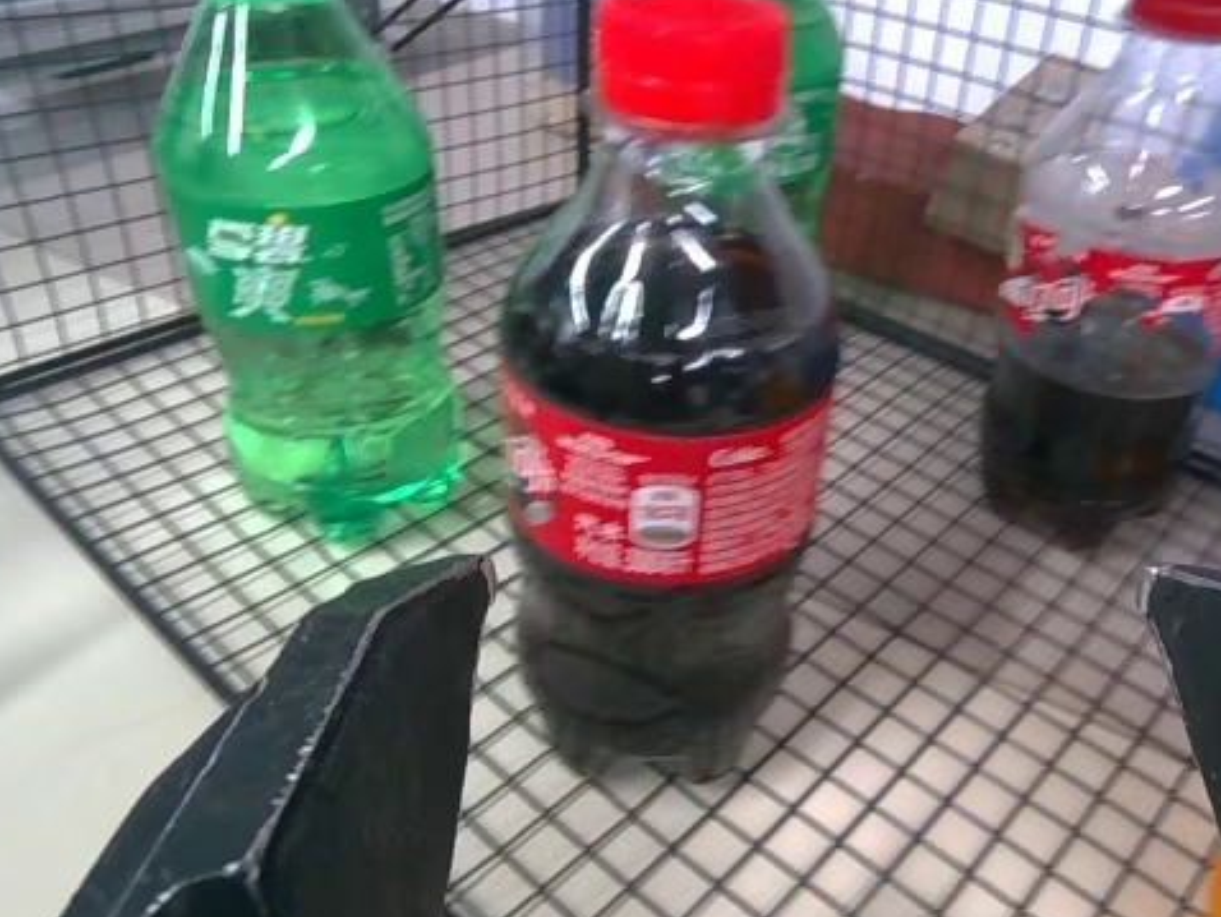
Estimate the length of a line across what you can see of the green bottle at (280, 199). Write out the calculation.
Actual size ≈ 6.4 cm
Endpoints: (178, 226), (433, 161)
Size in the image = √((433 - 178)² + (226 - 161)²) = 263 px
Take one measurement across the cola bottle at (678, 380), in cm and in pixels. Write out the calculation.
Actual size ≈ 6.2 cm
Endpoints: (504, 380), (831, 380)
Size in the image = 831 - 504 = 327 px
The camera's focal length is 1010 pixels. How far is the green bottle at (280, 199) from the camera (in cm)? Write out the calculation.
Distance = focal length · actual size / size in the image = 1010 · 6.4 / 263 = 24.6 cm
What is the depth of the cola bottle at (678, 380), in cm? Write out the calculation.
Distance = focal length · actual size / size in the image = 1010 · 6.2 / 327 = 19.1 cm
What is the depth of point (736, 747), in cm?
23.7
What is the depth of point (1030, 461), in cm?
30.4
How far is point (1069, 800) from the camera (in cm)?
24.3
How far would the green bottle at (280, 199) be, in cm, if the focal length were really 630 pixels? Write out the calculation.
Distance = focal length · actual size / size in the image = 630 · 6.4 / 263 = 15.3 cm
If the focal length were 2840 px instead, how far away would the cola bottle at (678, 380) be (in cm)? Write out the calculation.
Distance = focal length · actual size / size in the image = 2840 · 6.2 / 327 = 53.8 cm
